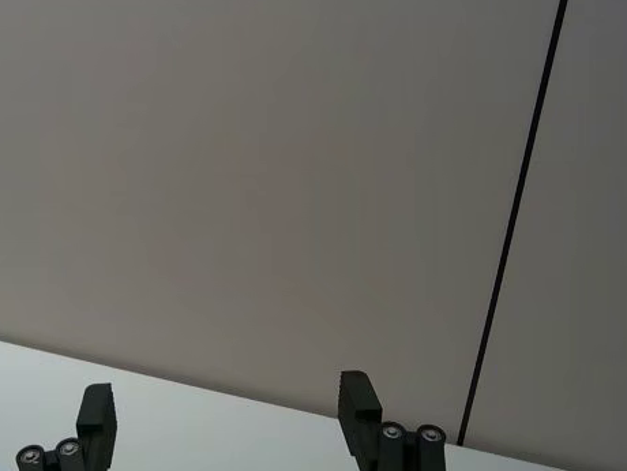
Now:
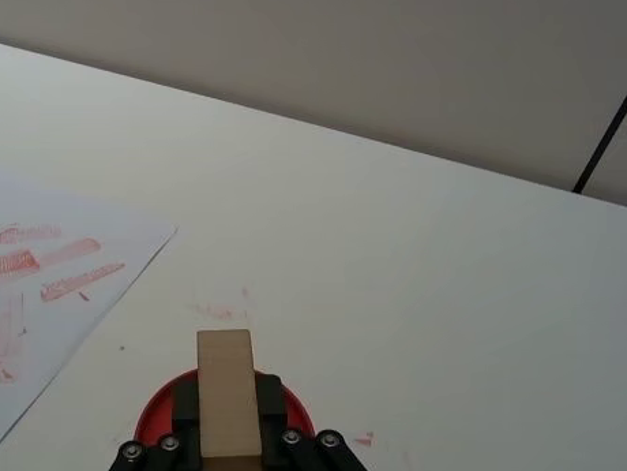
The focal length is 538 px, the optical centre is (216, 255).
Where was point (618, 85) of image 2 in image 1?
[465, 367]
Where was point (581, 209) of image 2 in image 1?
[463, 460]
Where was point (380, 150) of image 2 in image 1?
[312, 422]
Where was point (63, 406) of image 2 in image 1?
out of view
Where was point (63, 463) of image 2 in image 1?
out of view
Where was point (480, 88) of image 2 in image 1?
[375, 371]
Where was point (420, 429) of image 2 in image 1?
out of view
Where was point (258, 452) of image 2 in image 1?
out of view
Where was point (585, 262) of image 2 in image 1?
out of view
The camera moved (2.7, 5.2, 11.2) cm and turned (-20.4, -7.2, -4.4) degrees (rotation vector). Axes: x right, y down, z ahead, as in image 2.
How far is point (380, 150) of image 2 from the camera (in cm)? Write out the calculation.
Match in image 1: (312, 422)
Lens distortion: small
Without the rotation = (312, 422) rotated by (20.4, 7.2, 4.4) degrees = (372, 236)
Shift in y = 236 - 150 = 86 px
Pixels from centre = 236 - 255 = -19 px
Depth = (focal length * move down - pixels from centre * move ahead) / shift = (538 * 5.2 - (-19) * 11.2) / 86 = (2797.6 - (-212.8)) / 86 = 3010.4 / 86 = 35.0 cm
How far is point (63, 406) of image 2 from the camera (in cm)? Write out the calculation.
Match in image 1: out of view, so can't triangulate
Estimated depth ≈ 20.7 cm
